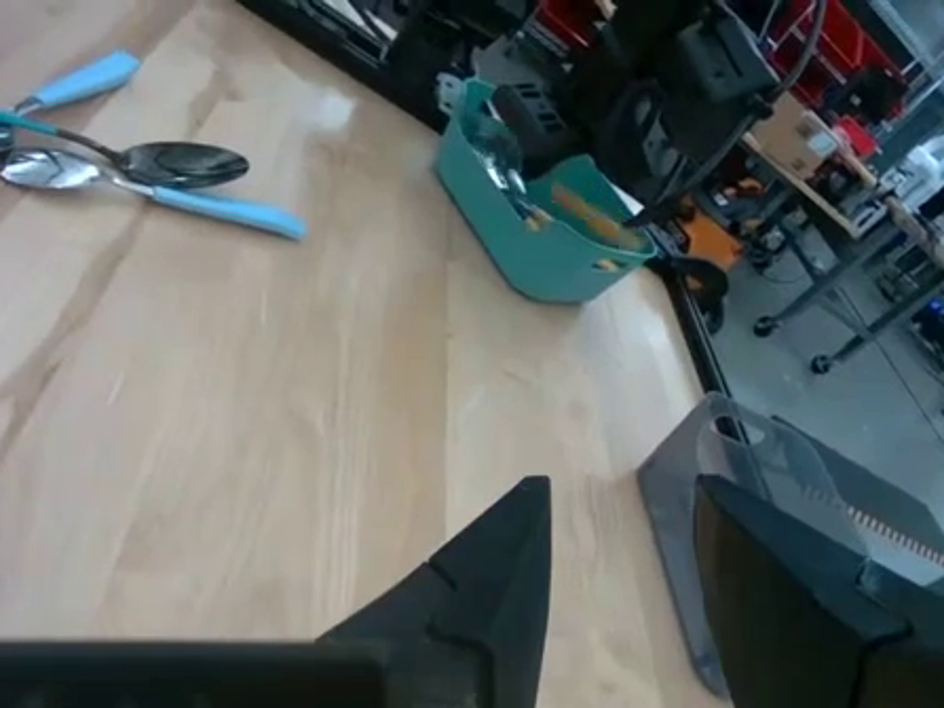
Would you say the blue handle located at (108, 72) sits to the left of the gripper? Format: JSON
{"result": true}

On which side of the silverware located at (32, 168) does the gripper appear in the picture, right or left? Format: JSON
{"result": "right"}

